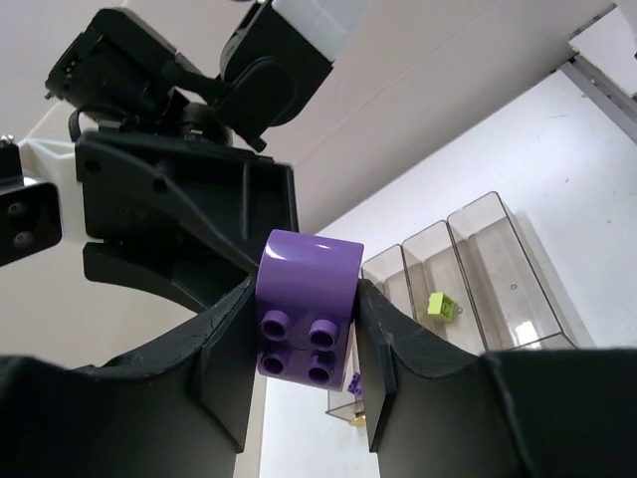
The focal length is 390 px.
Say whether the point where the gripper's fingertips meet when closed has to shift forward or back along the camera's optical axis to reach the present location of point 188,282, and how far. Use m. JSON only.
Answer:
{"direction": "forward", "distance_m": 0.049}

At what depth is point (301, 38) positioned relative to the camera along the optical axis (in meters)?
0.233

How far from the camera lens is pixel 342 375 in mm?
130

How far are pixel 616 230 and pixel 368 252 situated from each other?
39.2cm

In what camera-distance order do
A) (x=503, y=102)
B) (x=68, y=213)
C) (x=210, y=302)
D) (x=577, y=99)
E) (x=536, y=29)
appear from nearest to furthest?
1. (x=210, y=302)
2. (x=68, y=213)
3. (x=577, y=99)
4. (x=536, y=29)
5. (x=503, y=102)

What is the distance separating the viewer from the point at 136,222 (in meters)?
0.209

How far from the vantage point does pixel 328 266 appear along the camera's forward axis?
12.2 cm

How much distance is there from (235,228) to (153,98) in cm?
12.8

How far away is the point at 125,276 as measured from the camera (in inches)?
8.14

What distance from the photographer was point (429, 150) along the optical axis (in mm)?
813

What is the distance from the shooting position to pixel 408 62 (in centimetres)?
68.5

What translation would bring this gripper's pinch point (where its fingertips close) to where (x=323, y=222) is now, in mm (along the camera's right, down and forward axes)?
(12, -71, 817)

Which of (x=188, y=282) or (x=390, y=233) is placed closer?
(x=188, y=282)

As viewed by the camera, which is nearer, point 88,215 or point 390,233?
point 88,215

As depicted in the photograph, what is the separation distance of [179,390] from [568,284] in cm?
50.9

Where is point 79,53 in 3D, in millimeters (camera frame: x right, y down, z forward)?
(-139, -110, 221)

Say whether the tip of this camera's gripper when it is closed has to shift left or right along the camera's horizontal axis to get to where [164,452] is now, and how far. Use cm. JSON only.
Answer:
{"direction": "left", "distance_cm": 1.9}

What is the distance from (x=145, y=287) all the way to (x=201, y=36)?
563 millimetres

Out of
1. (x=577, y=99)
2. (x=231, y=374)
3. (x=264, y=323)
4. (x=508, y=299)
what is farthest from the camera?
(x=577, y=99)

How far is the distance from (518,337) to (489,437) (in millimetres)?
499

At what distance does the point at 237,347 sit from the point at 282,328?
0.022 meters

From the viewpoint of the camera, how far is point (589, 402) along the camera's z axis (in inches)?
1.22

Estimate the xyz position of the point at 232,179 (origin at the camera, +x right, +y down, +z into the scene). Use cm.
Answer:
(-4.6, -3.3, 20.0)

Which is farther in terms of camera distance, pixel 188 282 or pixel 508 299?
pixel 508 299

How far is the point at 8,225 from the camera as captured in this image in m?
0.193

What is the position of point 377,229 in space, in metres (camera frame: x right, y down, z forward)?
(0.110, -0.029, 0.761)

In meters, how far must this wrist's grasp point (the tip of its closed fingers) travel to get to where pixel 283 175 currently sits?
0.078
